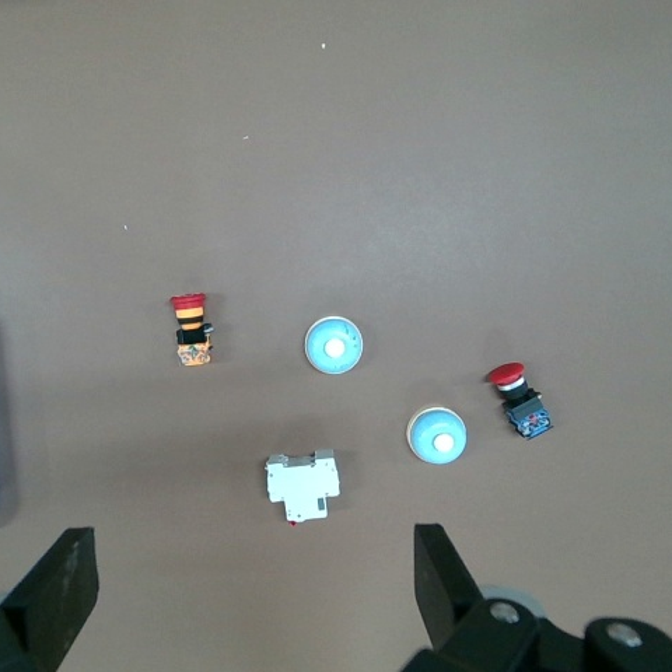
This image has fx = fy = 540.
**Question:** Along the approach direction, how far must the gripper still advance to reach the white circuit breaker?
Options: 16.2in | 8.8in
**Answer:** 16.2in

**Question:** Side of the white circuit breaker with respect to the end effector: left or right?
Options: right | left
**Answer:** right

